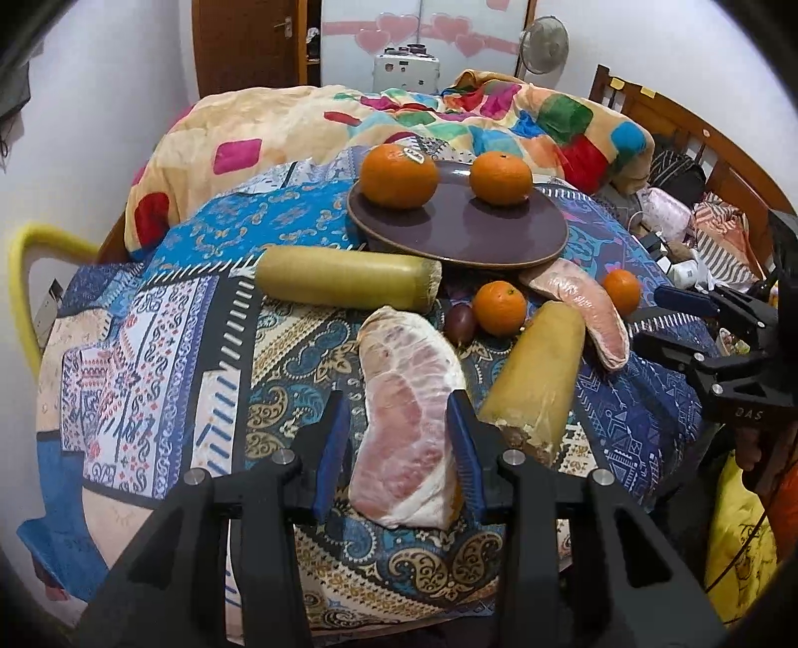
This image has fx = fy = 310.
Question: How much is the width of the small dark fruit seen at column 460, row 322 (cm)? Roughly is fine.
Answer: 2 centimetres

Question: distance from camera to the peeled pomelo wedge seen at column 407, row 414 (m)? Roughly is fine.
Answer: 0.12 metres

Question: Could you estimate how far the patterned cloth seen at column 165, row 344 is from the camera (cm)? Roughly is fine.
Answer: 16 centimetres

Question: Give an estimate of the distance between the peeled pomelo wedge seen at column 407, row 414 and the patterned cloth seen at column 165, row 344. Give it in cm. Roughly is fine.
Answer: 17 centimetres

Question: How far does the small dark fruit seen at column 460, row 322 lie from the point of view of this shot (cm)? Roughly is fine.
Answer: 17 centimetres

